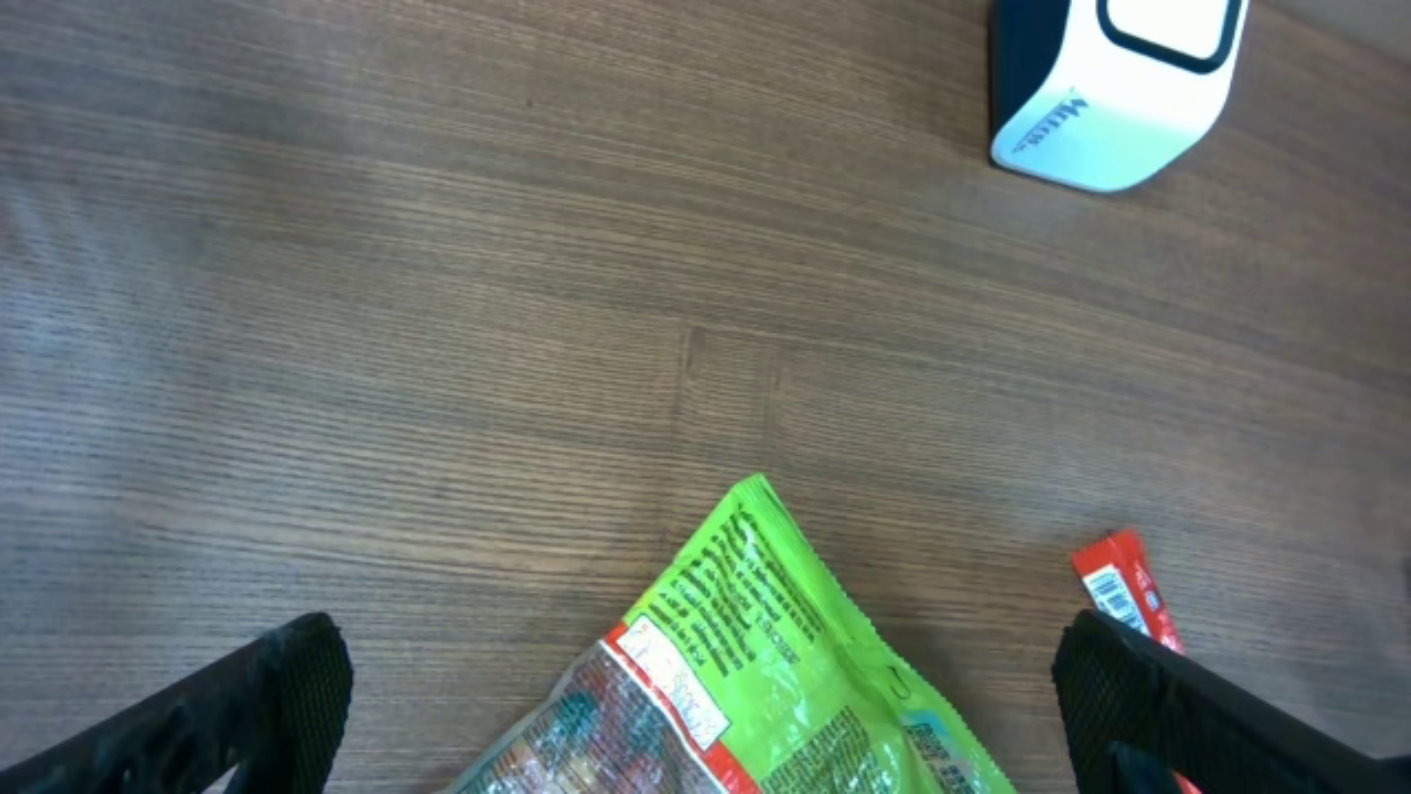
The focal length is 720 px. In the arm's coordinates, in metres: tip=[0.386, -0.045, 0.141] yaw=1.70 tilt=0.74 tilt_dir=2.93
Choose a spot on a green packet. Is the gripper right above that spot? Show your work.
Green packet: at (741, 693)
Spot straight below the gripper: (566, 602)
Gap right in the picture ≈ 0.054 m
Gap up in the picture ≈ -0.026 m
Picture right, in the arm's axes = (cos(yaw), sin(yaw)) = (cos(1.70), sin(1.70)) = (-0.129, 0.992)
Picture up, in the arm's axes = (-sin(yaw), cos(yaw)) = (-0.992, -0.129)
Move = gap right * picture right + gap up * picture up = 0.054 * (-0.129, 0.992) + (-0.026) * (-0.992, -0.129) = (0.019, 0.057) m
Goal = tip + move = (0.386, -0.045) + (0.019, 0.057) = (0.405, 0.012) m
Length of the move = sqrt(0.019^2 + 0.057^2) = 0.060 m
Lined up (within 0.02 m)? 0.060 >= 0.02, so no
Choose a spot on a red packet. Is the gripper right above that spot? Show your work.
Red packet: at (1110, 563)
Spot straight below the gripper: (566, 602)
Gap right in the picture ≈ 0.231 m
Gap up in the picture ≈ 0.016 m
Picture right, in the arm's axes = (cos(yaw), sin(yaw)) = (cos(1.70), sin(1.70)) = (-0.129, 0.992)
Picture up, in the arm's axes = (-sin(yaw), cos(yaw)) = (-0.992, -0.129)
Move = gap right * picture right + gap up * picture up = 0.231 * (-0.129, 0.992) + 0.016 * (-0.992, -0.129) = (-0.046, 0.227) m
Goal = tip + move = (0.386, -0.045) + (-0.046, 0.227) = (0.340, 0.182) m
Length of the move = sqrt((-0.046)^2 + 0.227^2) = 0.232 m
Lined up (within 0.02 m)? 0.232 >= 0.02, so no
